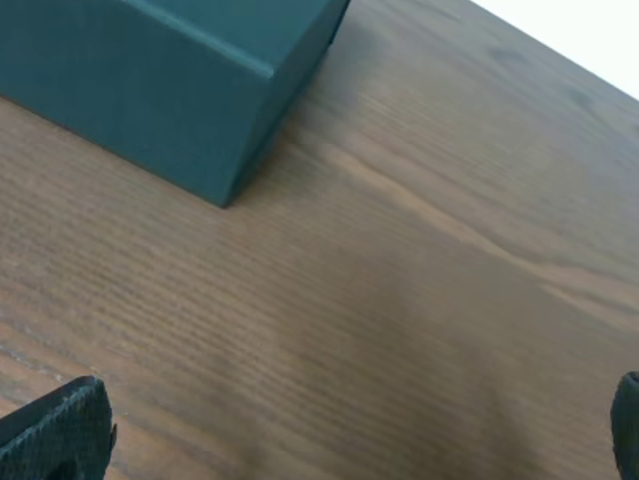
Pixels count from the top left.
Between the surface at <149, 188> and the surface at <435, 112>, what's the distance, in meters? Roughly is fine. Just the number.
0.22

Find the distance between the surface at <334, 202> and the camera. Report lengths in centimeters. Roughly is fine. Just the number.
27

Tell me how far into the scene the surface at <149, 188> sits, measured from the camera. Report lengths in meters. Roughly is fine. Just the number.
0.24

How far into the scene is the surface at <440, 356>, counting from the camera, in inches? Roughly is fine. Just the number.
9

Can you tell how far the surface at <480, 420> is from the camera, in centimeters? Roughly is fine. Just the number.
23

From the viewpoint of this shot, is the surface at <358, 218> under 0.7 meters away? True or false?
true

